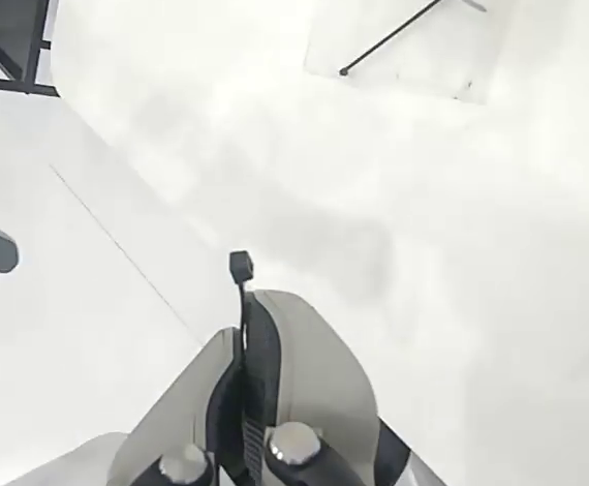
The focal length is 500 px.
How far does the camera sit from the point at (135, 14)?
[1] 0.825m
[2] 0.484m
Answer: [2] 0.484m
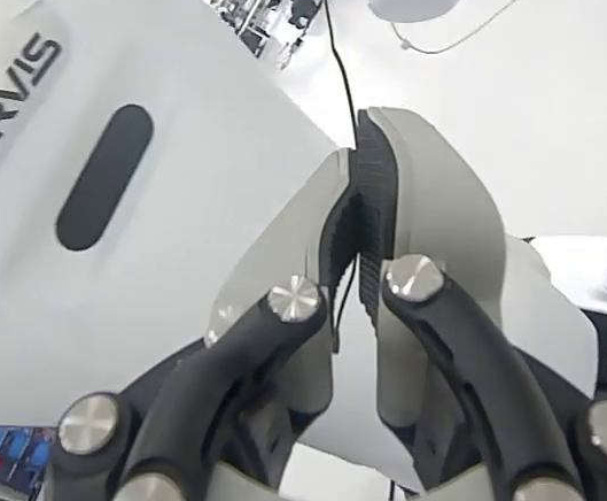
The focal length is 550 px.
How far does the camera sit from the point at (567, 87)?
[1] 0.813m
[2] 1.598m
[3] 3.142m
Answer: [2] 1.598m
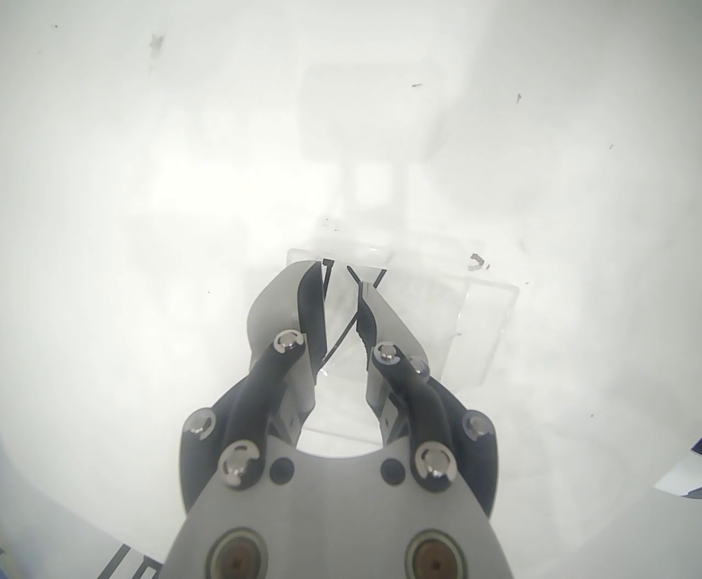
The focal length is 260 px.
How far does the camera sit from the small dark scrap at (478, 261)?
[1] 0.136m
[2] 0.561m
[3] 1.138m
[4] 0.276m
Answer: [1] 0.136m
